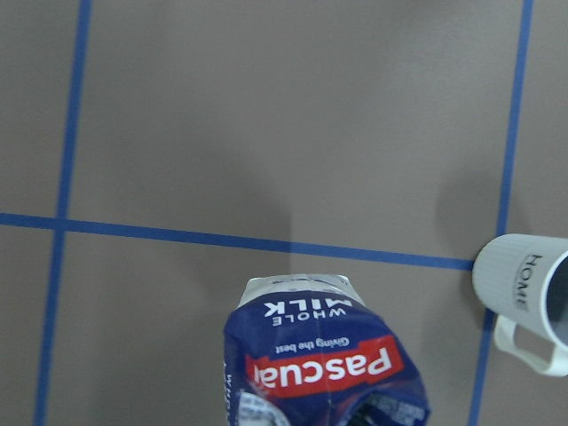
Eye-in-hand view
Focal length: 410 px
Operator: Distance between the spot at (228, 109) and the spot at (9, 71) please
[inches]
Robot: about 7.2 in
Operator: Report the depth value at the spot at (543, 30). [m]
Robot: about 0.388 m
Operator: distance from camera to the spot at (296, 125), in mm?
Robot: about 368 mm
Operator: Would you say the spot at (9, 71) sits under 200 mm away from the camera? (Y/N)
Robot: N
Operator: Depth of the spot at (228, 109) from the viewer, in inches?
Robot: about 14.2 in
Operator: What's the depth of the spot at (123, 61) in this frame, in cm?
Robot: about 35.1 cm
